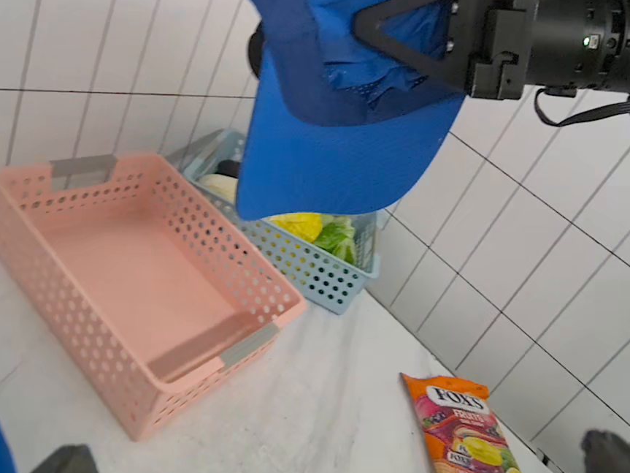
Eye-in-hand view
Measured across, the pink basket at (162, 300) comes to 21 centimeters.
The direct distance between the pink basket at (162, 300) and the blue baseball cap at (352, 117) works out to 36 centimeters.
When the pink basket at (162, 300) and the blue baseball cap at (352, 117) are compared by distance to the camera, the closer is the blue baseball cap.
